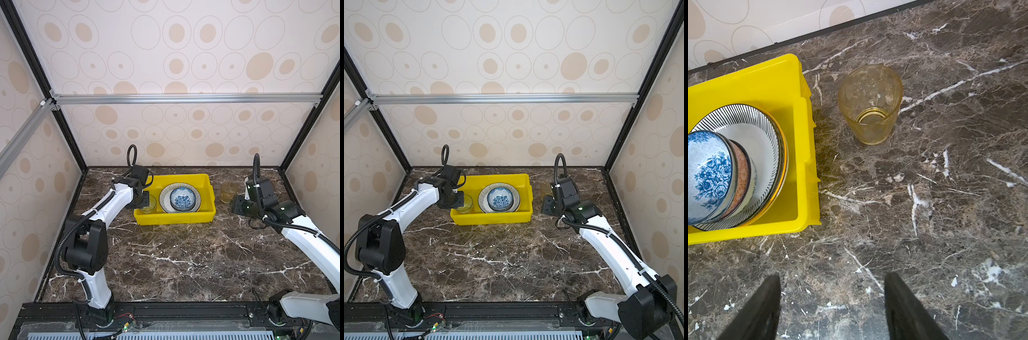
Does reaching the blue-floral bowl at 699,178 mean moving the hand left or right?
Left
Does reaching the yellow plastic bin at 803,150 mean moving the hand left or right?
Left
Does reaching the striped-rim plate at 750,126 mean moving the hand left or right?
Left
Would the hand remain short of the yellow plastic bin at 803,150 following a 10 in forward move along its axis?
No
